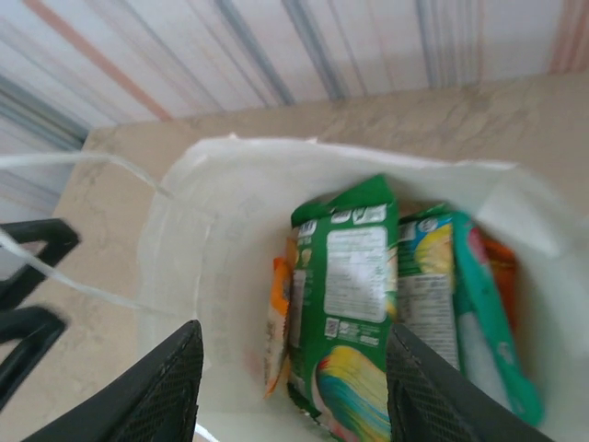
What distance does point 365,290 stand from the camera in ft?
0.75

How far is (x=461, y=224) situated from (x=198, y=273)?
182 millimetres

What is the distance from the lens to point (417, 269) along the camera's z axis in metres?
0.24

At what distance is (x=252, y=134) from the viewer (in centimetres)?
57.6

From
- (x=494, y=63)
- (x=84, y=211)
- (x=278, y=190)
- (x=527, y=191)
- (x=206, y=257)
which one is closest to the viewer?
(x=527, y=191)

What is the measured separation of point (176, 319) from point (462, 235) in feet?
0.63

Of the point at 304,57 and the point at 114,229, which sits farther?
the point at 114,229

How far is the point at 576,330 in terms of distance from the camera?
0.529ft

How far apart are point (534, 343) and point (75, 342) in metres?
0.62

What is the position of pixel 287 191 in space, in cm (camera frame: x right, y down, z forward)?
(-0.4, -2.2, 28.4)

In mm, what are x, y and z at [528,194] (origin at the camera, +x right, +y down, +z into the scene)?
(100, -10, 152)

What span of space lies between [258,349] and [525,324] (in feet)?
0.61

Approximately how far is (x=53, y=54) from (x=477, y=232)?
0.67 m

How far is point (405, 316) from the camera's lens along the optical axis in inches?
9.32

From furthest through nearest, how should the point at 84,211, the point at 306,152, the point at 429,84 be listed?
1. the point at 84,211
2. the point at 429,84
3. the point at 306,152

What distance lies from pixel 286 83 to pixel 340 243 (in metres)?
0.34

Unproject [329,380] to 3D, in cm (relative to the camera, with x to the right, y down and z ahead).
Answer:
(2.4, 10.5, 23.3)

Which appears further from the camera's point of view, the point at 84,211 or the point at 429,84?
the point at 84,211

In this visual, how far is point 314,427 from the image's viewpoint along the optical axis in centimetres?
25.3

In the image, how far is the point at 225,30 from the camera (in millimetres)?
455

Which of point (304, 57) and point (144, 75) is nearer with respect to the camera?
point (304, 57)

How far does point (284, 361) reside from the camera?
291 millimetres

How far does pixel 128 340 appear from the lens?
0.53m
